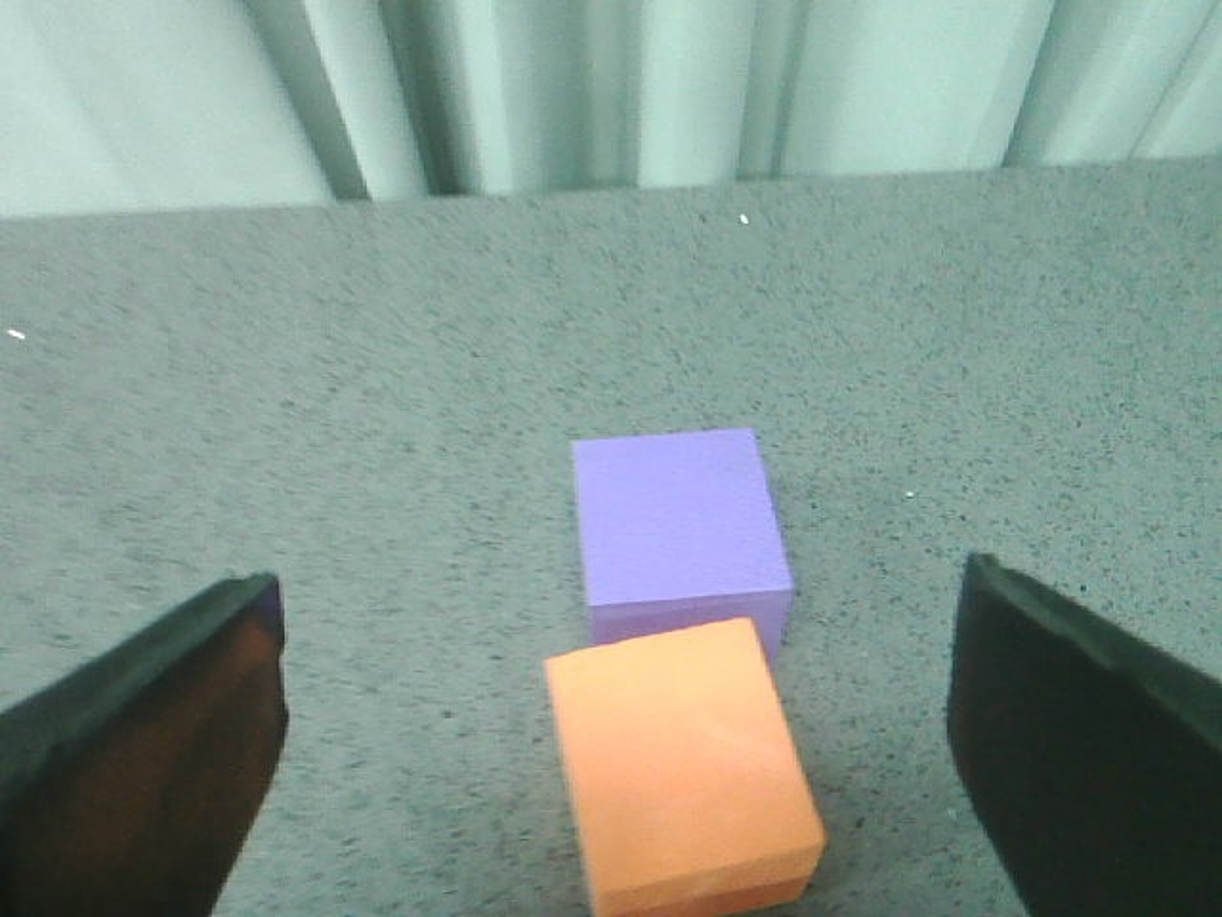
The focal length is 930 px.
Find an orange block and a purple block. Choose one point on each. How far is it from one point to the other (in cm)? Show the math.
Orange block: pixel (694, 803), depth ≈ 23.3 cm
Purple block: pixel (680, 533), depth ≈ 28.2 cm
Difference across the image ≈ 6.0 cm
Depth difference = 28.2 - 23.3 = 4.9 cm
Straight-line distance = √(difference across the image² + depth difference²) = √(6.0² + 4.9²) = 7.7 cm
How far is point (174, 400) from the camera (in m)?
0.398
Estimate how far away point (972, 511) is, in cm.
35.7
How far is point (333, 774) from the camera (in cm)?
29.7
